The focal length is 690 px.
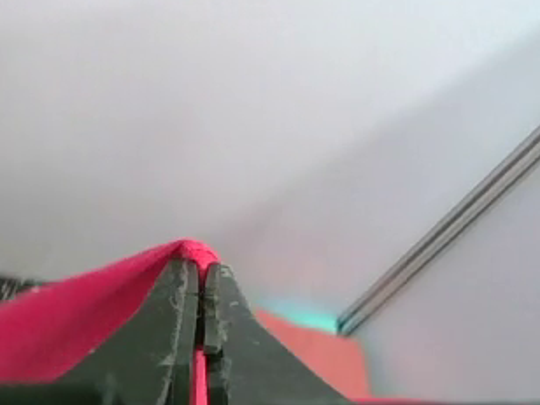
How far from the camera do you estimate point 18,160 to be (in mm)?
766

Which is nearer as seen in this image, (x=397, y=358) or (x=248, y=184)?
(x=248, y=184)

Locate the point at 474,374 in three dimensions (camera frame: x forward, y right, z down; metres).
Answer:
(1.031, 0.297, 0.252)

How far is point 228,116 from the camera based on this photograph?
813 mm

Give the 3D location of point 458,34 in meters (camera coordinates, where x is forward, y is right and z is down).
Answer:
(0.833, 0.223, -0.201)

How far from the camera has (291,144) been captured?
0.882 metres

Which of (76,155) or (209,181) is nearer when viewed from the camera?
(76,155)

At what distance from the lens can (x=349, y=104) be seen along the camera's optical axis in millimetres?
861

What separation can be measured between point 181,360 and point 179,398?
0.040 ft

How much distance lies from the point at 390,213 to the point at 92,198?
456 mm

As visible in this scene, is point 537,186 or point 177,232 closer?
point 177,232

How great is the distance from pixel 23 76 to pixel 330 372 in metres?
0.665

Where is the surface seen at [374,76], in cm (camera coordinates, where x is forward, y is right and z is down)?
(83.8, 12.4, -15.3)

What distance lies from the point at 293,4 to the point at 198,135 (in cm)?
19.6

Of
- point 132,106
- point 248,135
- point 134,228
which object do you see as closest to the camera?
point 132,106

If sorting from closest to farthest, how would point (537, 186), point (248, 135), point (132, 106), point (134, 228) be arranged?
1. point (132, 106)
2. point (248, 135)
3. point (134, 228)
4. point (537, 186)

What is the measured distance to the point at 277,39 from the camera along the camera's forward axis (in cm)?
75.3

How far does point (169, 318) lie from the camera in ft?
0.354

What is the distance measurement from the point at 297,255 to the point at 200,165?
27.2cm

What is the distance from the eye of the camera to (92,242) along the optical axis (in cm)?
90.6

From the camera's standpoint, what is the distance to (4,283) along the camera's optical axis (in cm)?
89.0

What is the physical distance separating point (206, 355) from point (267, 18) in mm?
670

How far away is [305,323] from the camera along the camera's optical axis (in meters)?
1.203
